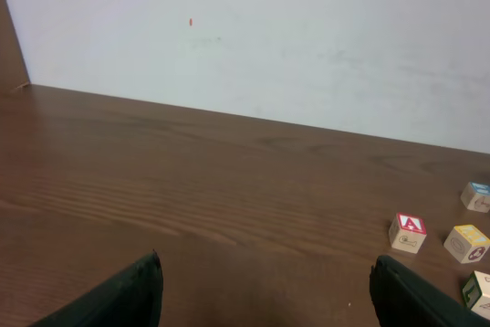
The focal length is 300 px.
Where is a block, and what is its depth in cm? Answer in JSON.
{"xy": [467, 243], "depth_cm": 32.2}
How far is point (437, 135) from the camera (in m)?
0.59
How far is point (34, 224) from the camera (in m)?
0.31
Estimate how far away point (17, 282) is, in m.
0.25
